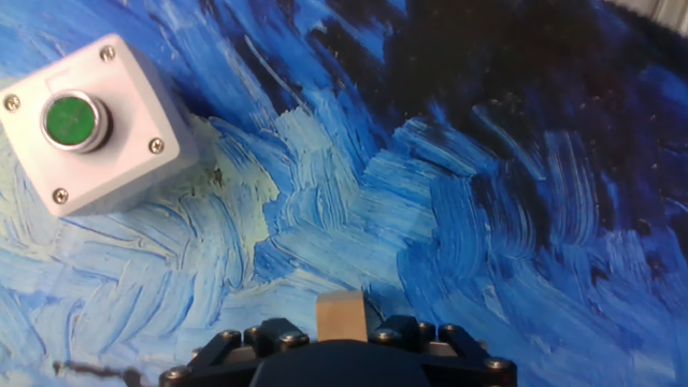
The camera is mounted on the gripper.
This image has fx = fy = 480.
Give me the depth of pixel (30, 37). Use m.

Its depth is about 0.307 metres.

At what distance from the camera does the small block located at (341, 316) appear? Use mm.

It's roughly 278 millimetres from the lens.

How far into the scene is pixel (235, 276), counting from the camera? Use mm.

Close to 305 millimetres.

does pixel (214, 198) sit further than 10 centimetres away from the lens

Yes.

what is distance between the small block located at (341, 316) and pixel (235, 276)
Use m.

That's roughly 0.074 metres.

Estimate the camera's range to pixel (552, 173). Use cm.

Somewhere near 31.1 centimetres.

